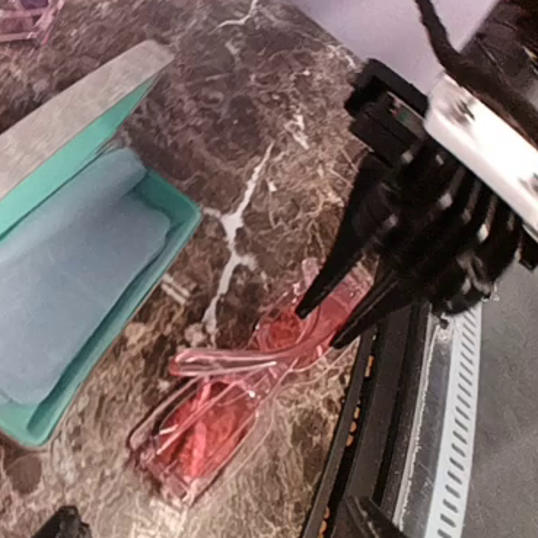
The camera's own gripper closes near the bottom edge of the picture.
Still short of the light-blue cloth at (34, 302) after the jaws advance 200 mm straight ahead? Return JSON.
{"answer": false}
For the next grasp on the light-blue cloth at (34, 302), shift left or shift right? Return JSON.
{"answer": "left"}
